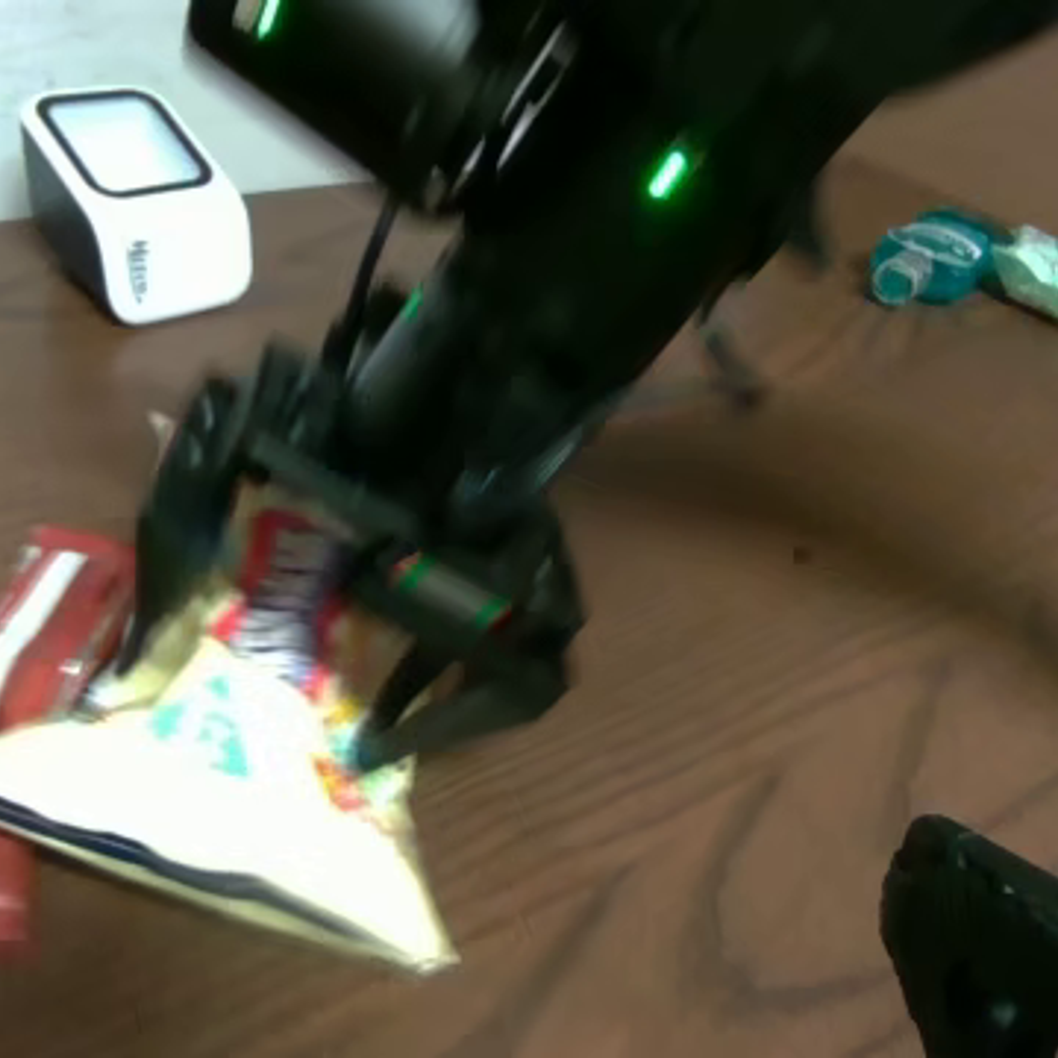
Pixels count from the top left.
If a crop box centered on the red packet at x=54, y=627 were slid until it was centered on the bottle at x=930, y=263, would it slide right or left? right
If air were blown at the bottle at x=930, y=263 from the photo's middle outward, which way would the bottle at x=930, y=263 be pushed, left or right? right
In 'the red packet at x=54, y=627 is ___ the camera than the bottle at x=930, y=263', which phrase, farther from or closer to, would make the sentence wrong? farther from
